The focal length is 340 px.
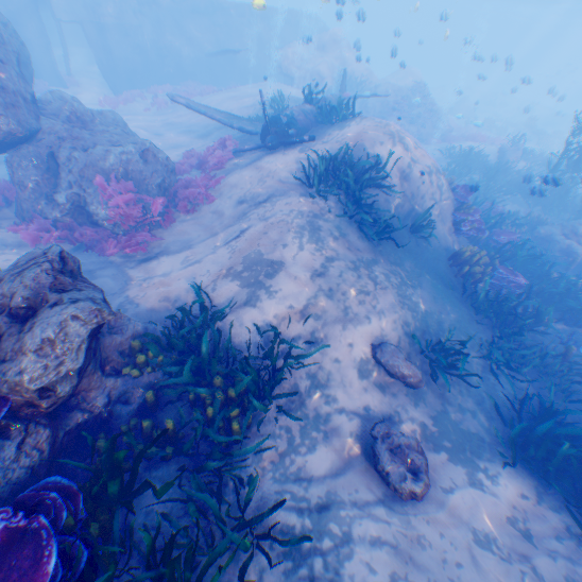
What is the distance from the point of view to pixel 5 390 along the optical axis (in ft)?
13.8

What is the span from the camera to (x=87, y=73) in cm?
2700

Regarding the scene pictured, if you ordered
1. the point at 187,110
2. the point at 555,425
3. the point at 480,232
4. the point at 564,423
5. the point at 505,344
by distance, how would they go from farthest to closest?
the point at 187,110 > the point at 480,232 > the point at 505,344 > the point at 564,423 > the point at 555,425

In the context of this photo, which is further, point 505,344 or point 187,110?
point 187,110

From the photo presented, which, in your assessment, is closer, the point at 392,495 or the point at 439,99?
the point at 392,495

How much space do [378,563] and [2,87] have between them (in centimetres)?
1444

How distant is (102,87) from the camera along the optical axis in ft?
80.8

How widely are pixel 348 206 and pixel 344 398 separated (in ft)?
16.3

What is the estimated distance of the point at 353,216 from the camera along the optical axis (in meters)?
9.18

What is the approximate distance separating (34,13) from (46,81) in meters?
3.78

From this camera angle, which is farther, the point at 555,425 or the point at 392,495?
the point at 555,425

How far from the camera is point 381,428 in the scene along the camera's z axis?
21.0 feet

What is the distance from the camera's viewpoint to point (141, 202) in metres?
10.2

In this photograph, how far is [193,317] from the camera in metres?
7.35

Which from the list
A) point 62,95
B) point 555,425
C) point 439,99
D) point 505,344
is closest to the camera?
point 555,425

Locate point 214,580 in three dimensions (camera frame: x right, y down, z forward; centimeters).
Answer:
(-76, 281, 339)

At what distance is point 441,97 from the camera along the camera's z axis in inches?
1897

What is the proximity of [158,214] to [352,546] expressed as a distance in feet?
29.7

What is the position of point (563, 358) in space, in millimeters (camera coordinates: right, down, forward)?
(7165, 1755, 9312)

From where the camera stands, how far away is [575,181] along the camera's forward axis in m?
16.4

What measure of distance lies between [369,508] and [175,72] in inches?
1253

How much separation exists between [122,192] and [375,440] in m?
9.21

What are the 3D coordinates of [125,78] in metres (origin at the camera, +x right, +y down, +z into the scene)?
(-12.42, -16.01, 24.45)
